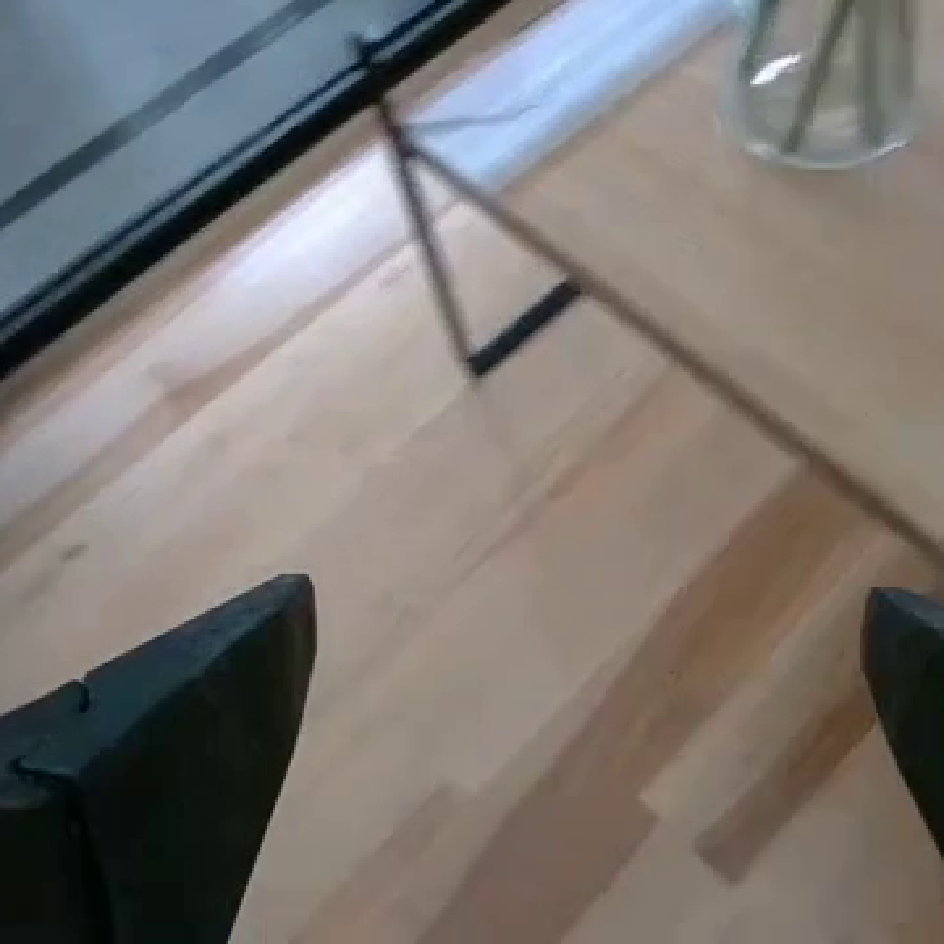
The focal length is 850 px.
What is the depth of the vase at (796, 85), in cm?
24.6
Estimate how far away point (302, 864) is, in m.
0.32
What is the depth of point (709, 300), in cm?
23.0
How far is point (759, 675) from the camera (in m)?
0.33
